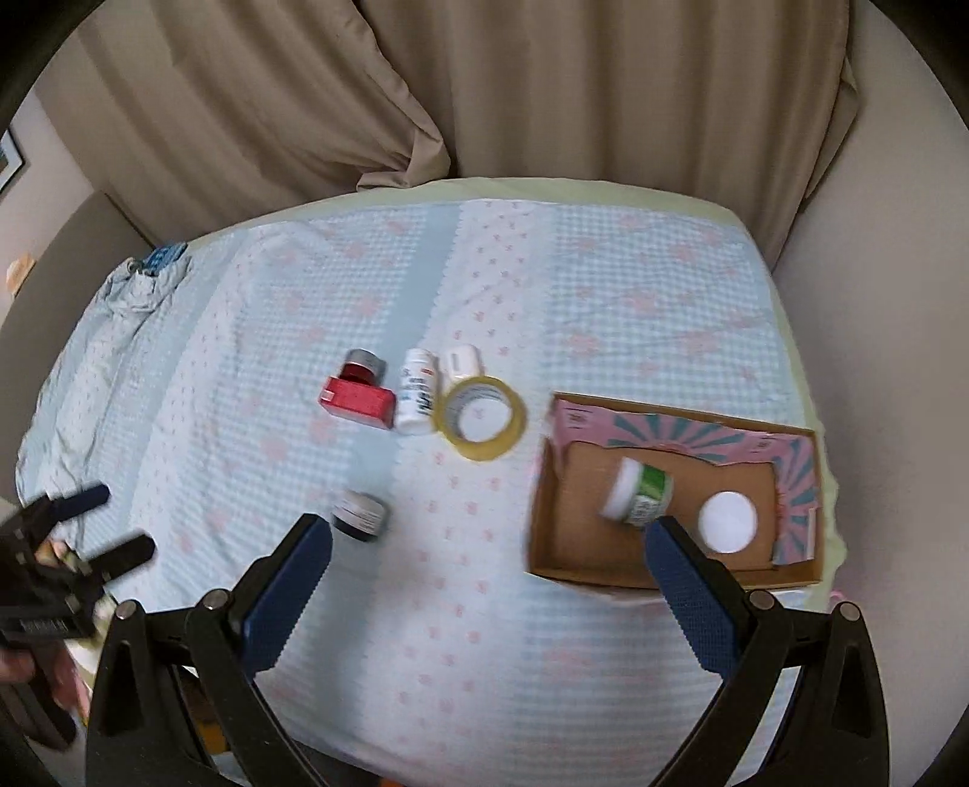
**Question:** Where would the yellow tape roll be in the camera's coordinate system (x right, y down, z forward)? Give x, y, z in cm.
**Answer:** (-1.5, -3.0, 45.5)

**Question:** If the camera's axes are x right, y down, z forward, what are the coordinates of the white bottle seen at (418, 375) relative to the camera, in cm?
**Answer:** (-8.1, -4.8, 45.2)

